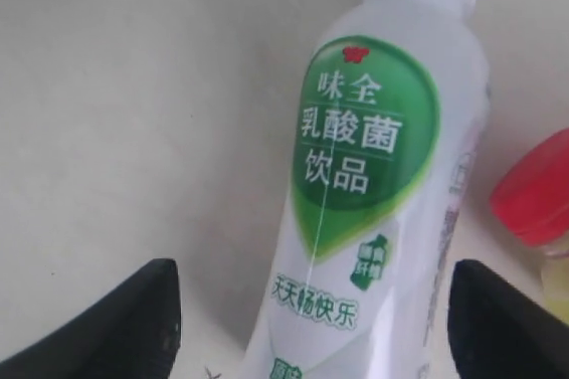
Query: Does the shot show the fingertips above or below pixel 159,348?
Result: Above
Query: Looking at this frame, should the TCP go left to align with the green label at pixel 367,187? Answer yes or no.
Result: No
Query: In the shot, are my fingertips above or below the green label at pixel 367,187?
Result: Below
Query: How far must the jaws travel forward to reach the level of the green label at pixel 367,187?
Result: 2.8 cm
